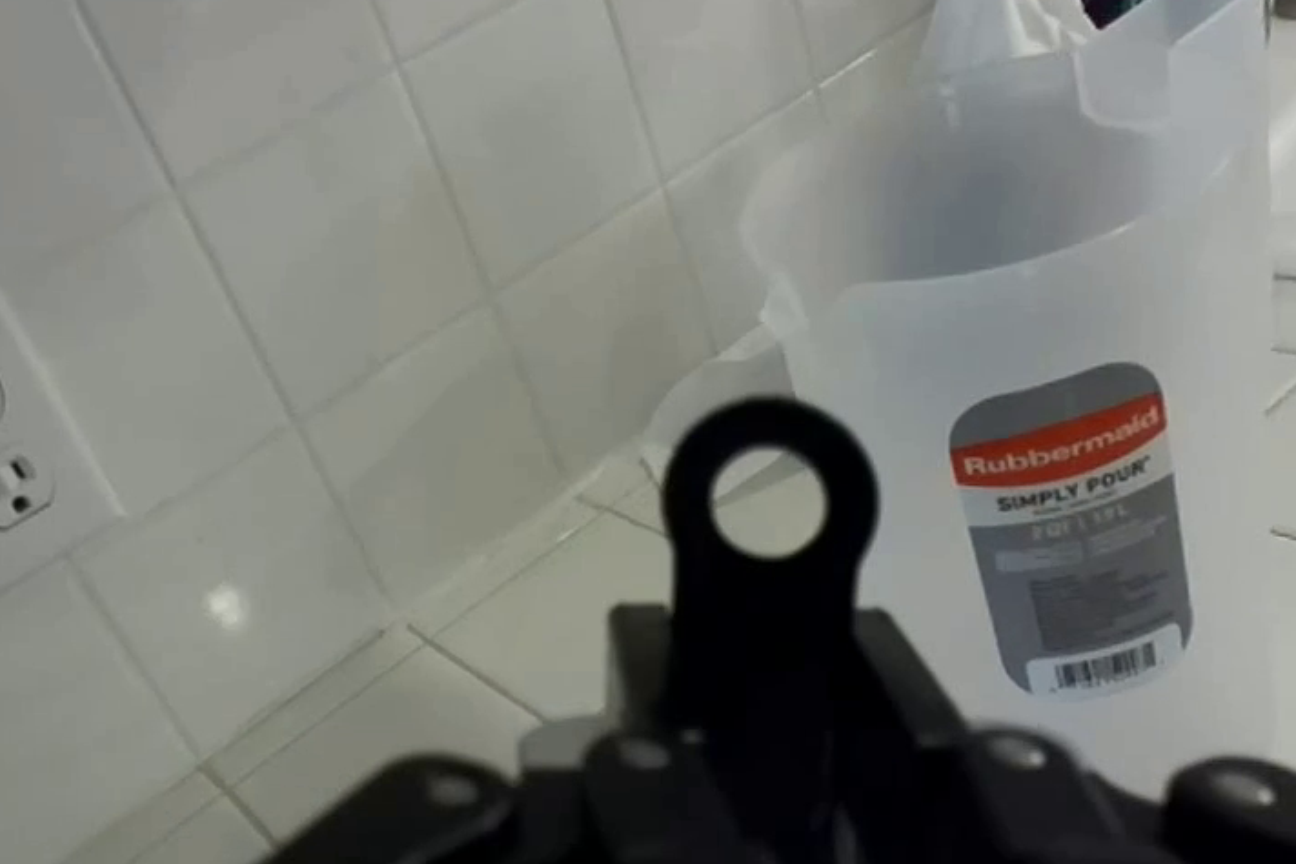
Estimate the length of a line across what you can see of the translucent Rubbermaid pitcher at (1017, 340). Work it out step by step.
Real size: about 12.8 cm
Edges: (778, 345), (1273, 335)
Size in the image = sqrt((1273 - 778)^2 + (345 - 335)^2) = 495 px
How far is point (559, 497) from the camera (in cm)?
68.5
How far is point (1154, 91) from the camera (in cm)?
37.5
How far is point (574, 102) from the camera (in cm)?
62.0
